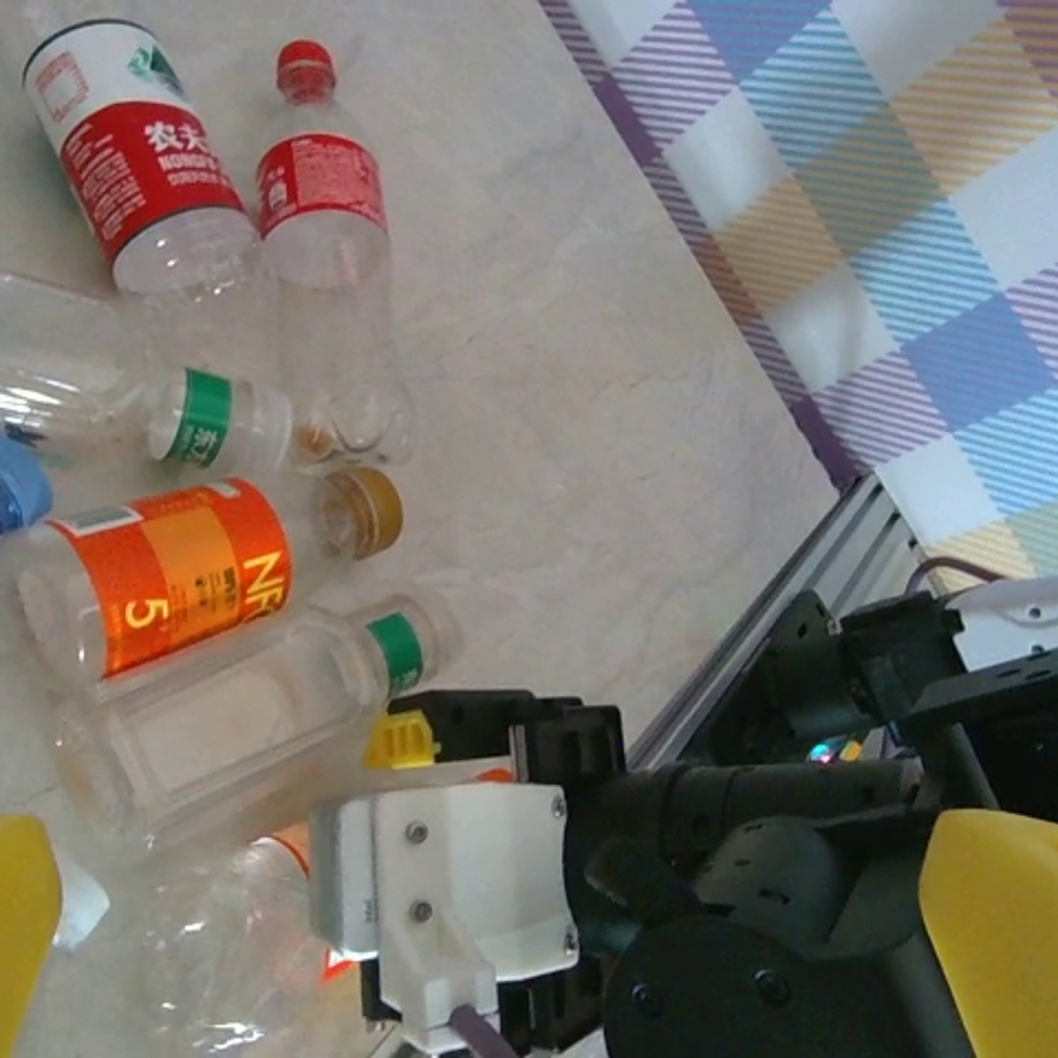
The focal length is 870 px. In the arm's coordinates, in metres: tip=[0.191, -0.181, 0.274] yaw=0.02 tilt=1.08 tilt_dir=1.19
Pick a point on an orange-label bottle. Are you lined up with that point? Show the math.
Orange-label bottle: pixel (188, 563)
Where the gripper would land if lowered straight down: (6, 950)
Gap right in the picture: about 0.018 m
Gap up in the picture: about 0.119 m
Picture right, in the arm's axes = (cos(yaw), sin(yaw)) = (cos(0.02), sin(0.02)) = (1.000, 0.020)
Picture up, in the arm's axes = (-sin(yaw), cos(yaw)) = (-0.020, 1.000)
Move = gap right * picture right + gap up * picture up = 0.018 * (1.000, 0.020) + 0.119 * (-0.020, 1.000) = (0.016, 0.119) m
Goal = tip + move = (0.191, -0.181) + (0.016, 0.119) = (0.207, -0.062) m
Distance to move = sqrt(0.016^2 + 0.119^2) = 0.120 m
Lined up (within 0.02 m)? 0.120 >= 0.02, so no
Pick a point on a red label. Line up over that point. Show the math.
Red label: pixel (314, 170)
Where the gripper would land if lowered straight down: (6, 950)
Gap right in the picture: about 0.044 m
Gap up in the picture: about 0.330 m
Picture right, in the arm's axes = (cos(yaw), sin(yaw)) = (cos(0.02), sin(0.02)) = (1.000, 0.020)
Picture up, in the arm's axes = (-sin(yaw), cos(yaw)) = (-0.020, 1.000)
Move = gap right * picture right + gap up * picture up = 0.044 * (1.000, 0.020) + 0.330 * (-0.020, 1.000) = (0.037, 0.331) m
Goal = tip + move = (0.191, -0.181) + (0.037, 0.331) = (0.228, 0.150) m
Distance to move = sqrt(0.037^2 + 0.331^2) = 0.333 m
Lined up before the move (within 0.02 m)? 0.333 >= 0.02, so no
